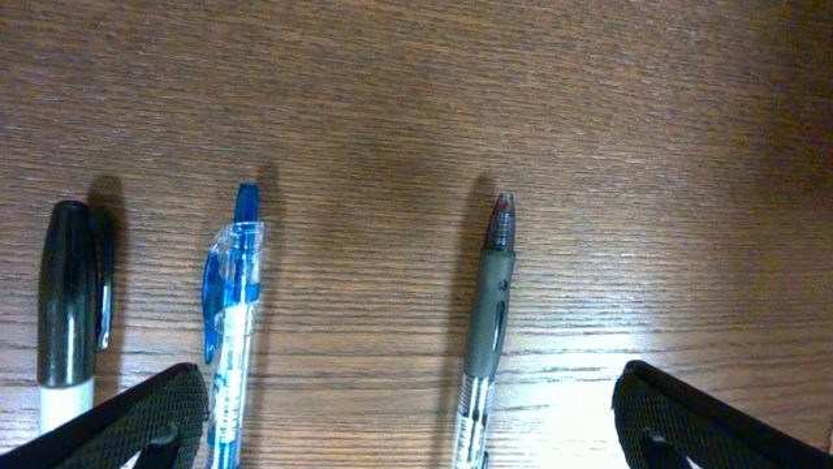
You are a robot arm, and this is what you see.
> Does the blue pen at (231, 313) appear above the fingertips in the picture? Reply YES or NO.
YES
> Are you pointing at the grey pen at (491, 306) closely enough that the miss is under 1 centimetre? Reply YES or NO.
NO
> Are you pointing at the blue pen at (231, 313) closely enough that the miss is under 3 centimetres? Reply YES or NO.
NO
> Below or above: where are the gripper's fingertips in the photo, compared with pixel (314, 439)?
above
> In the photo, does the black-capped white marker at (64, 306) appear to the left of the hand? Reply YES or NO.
YES
